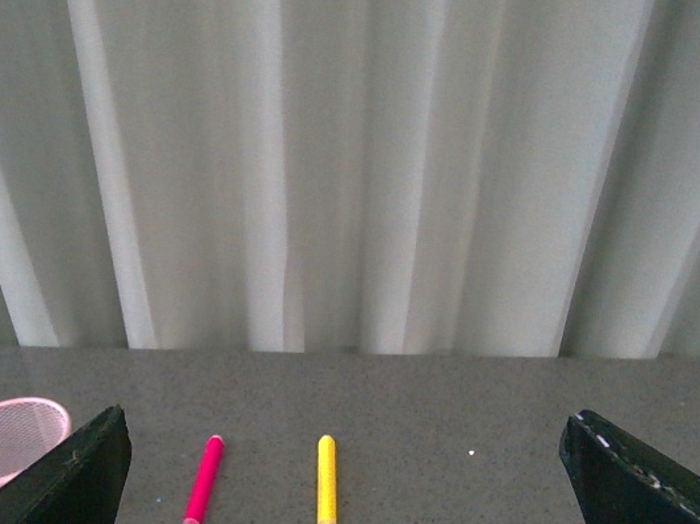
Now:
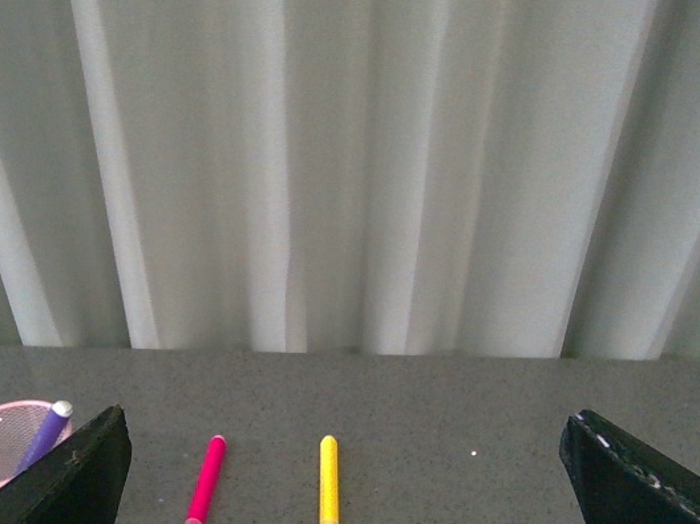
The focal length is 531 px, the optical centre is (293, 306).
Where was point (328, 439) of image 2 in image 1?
[326, 439]
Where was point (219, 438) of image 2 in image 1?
[217, 438]
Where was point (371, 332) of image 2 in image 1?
[369, 331]
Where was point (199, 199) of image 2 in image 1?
[197, 199]
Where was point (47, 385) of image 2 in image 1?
[44, 385]
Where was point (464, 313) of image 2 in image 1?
[462, 312]
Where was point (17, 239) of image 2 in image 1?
[14, 239]
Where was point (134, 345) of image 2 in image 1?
[132, 345]
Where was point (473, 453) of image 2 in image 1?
[471, 452]
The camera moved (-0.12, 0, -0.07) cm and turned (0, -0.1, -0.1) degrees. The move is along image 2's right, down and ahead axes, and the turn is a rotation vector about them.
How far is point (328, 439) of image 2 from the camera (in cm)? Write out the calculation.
Same point in image 1: (326, 439)
Lens distortion: small
Corrected for the turn = (326, 439) rotated by (0, 0.1, 0.1) degrees = (327, 439)
Parallax in x = 327 − 328 = -1 px, too small to triangulate
Estimated depth ≈ 49.7 cm
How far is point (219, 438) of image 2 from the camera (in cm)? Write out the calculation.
Same point in image 1: (217, 438)
Lens distortion: small
Corrected for the turn = (217, 438) rotated by (0, 0.1, 0.1) degrees = (218, 438)
Parallax in x = 218 − 219 = -1 px, too small to triangulate
Estimated depth ≈ 50.1 cm
